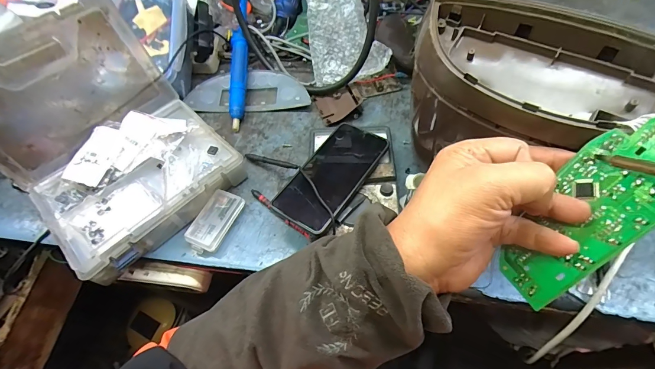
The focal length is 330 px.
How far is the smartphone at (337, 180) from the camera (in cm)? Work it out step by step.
Edge pixels: (363, 130), (293, 222)
Real size across the line of sight: about 14.3 cm
Size in pixels = sqrt((363 - 293)^2 + (222 - 130)^2) = 116 px
Depth = focal length * real size / size in pixels = 330 * 14.3 / 116 = 40.7 cm
